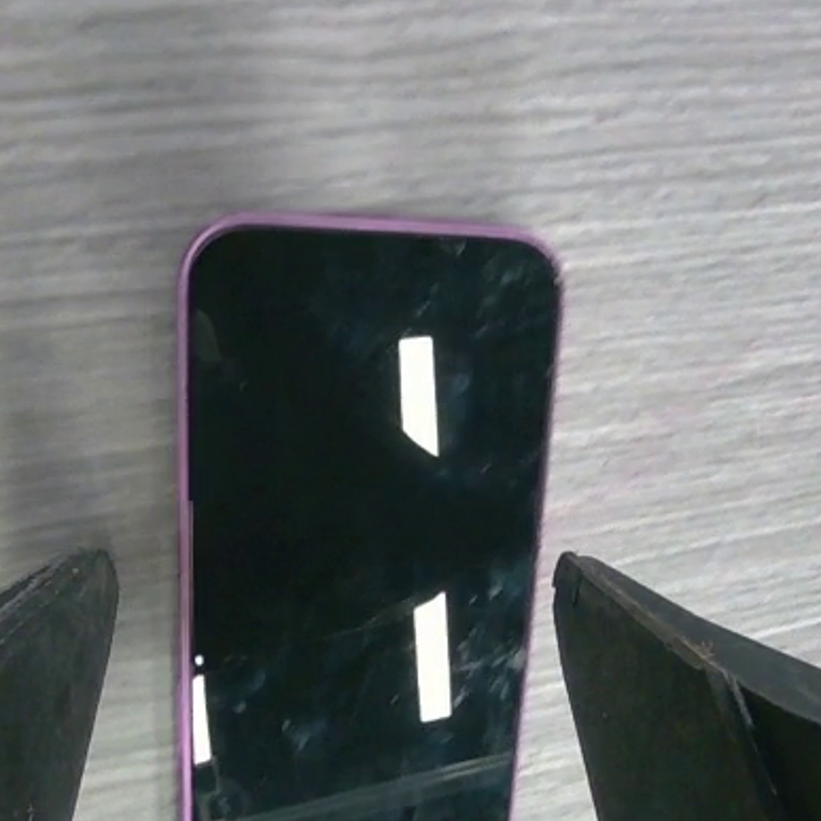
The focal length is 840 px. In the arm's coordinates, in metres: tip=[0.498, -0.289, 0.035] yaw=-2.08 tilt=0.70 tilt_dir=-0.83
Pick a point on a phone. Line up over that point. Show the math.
Phone: at (365, 359)
Where the gripper would land: (323, 560)
Error right in the image ≈ 0.007 m
Error up in the image ≈ 0.037 m
Image right, in the arm's axes = (cos(yaw), sin(yaw)) = (cos(-2.08), sin(-2.08)) = (-0.487, -0.873)
Image up, in the arm's axes = (-sin(yaw), cos(yaw)) = (0.873, -0.487)
Move = error right × image right + error up × image up = 0.007 × (-0.487, -0.873) + 0.037 × (0.873, -0.487) = (0.029, -0.024) m
Goal = tip + move = (0.498, -0.289) + (0.029, -0.024) = (0.527, -0.313) m
Length of the move = √(0.029² + (-0.024)²) = 0.038 m
Lined up to begin with (within 0.02 m)? 0.038 ≥ 0.02, so no
